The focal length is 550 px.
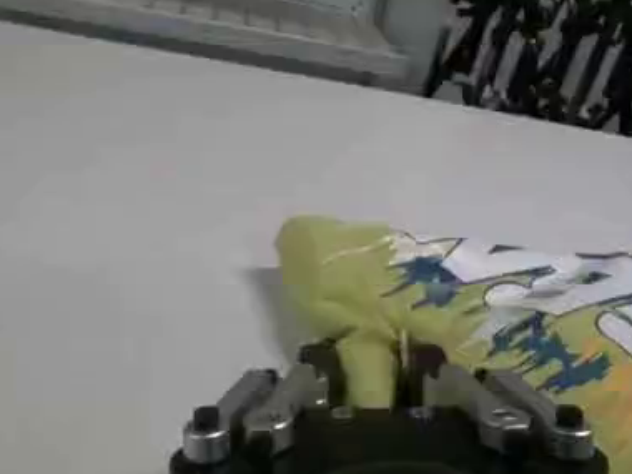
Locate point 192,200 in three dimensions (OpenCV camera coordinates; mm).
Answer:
(-74, -22, 332)

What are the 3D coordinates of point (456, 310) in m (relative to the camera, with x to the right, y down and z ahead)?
(0.065, 0.034, 0.251)

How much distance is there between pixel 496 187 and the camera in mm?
441

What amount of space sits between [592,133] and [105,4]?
2.602 feet

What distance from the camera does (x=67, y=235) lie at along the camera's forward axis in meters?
0.282

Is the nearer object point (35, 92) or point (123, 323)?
point (123, 323)

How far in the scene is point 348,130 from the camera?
47.7 cm

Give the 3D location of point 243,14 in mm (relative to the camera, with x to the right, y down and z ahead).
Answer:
(-142, -440, 1079)

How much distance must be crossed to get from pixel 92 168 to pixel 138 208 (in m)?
0.052

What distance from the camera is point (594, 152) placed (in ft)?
1.868

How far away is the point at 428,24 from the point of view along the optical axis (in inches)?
37.74

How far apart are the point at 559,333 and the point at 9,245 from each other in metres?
0.261

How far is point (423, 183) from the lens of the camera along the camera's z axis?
1.372 ft

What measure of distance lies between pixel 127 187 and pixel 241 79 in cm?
23.9

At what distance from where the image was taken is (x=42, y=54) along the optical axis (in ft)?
1.569

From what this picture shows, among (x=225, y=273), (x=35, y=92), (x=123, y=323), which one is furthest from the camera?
(x=35, y=92)

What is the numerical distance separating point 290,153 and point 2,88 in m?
0.216

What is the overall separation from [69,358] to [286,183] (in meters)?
0.193

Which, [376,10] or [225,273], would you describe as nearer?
[225,273]

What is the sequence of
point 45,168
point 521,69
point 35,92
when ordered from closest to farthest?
point 45,168 → point 35,92 → point 521,69

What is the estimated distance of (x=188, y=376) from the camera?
0.222 metres

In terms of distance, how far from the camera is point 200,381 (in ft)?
0.725

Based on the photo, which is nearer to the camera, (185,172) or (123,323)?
(123,323)
